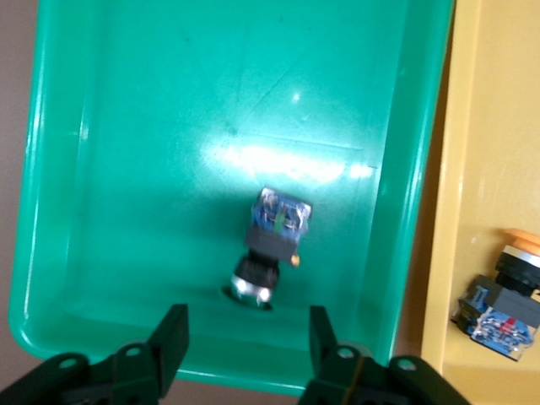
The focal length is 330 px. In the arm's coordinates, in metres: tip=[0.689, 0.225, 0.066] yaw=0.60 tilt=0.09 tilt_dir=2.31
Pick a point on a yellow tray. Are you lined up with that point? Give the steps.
Yellow tray: pixel (490, 168)
Spot straight below the gripper: (255, 298)
Offset right in the picture ≈ 0.165 m
Offset up in the picture ≈ 0.080 m
Picture right, in the arm's axes = (cos(yaw), sin(yaw)) = (cos(0.60), sin(0.60)) = (0.825, 0.565)
Picture up, in the arm's axes = (-sin(yaw), cos(yaw)) = (-0.565, 0.825)
Move = offset right × picture right + offset up × picture up = 0.165 × (0.825, 0.565) + 0.080 × (-0.565, 0.825) = (0.091, 0.159) m
Goal = tip + move = (0.689, 0.225) + (0.091, 0.159) = (0.780, 0.384) m
Distance to move = √(0.091² + 0.159²) = 0.183 m
Lined up (within 0.02 m)? 0.183 ≥ 0.02, so no
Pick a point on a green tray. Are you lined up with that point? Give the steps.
Green tray: pixel (173, 107)
Spot straight below the gripper: (255, 298)
Offset right in the picture ≈ -0.055 m
Offset up in the picture ≈ 0.126 m
Picture right, in the arm's axes = (cos(yaw), sin(yaw)) = (cos(0.60), sin(0.60)) = (0.825, 0.565)
Picture up, in the arm's axes = (-sin(yaw), cos(yaw)) = (-0.565, 0.825)
Move = offset right × picture right + offset up × picture up = -0.055 × (0.825, 0.565) + 0.126 × (-0.565, 0.825) = (-0.117, 0.073) m
Goal = tip + move = (0.689, 0.225) + (-0.117, 0.073) = (0.572, 0.298) m
Distance to move = √((-0.117)² + 0.073²) = 0.138 m
Lined up (within 0.02 m)? 0.138 ≥ 0.02, so no
